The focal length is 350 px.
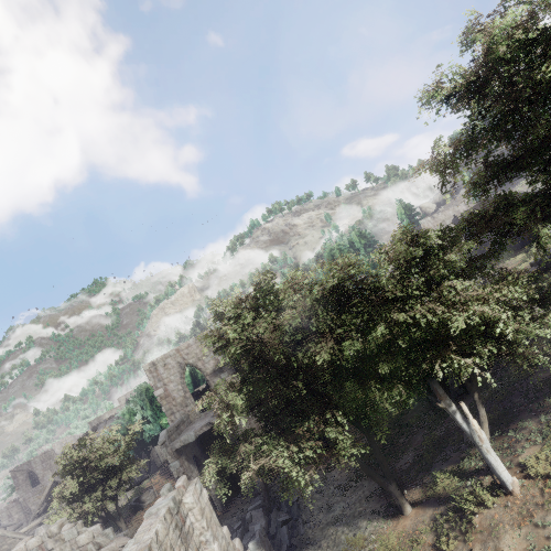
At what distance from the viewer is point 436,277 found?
11192 millimetres

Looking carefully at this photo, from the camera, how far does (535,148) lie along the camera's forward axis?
13.0 meters

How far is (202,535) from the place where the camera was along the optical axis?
9913mm

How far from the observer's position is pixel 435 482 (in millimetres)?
13237

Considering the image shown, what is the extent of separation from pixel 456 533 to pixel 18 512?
7057 centimetres

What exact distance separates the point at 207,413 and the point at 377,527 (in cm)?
1380

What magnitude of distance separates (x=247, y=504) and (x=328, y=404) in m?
13.5

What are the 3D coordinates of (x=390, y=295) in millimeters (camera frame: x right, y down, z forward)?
(3217, 617, 10355)

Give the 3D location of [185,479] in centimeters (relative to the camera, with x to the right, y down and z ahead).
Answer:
(-290, 653, 1091)

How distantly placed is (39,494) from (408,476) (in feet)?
208

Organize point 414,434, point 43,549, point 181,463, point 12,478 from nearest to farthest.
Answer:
1. point 43,549
2. point 414,434
3. point 181,463
4. point 12,478

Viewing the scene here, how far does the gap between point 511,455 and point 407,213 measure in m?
59.0

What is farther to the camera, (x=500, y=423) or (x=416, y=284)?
(x=500, y=423)

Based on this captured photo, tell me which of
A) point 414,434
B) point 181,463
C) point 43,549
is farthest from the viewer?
point 181,463

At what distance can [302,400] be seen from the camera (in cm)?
1331

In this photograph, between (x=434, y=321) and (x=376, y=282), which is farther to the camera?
(x=376, y=282)

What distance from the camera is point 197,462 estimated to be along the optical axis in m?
22.3

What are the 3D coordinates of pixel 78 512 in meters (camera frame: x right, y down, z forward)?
(-12.81, 15.46, 21.64)

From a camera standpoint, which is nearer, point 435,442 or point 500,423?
point 500,423

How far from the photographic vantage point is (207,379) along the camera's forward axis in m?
25.5

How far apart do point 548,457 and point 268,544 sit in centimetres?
1080

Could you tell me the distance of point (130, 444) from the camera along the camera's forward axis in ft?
84.1

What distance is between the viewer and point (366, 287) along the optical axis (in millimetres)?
12117
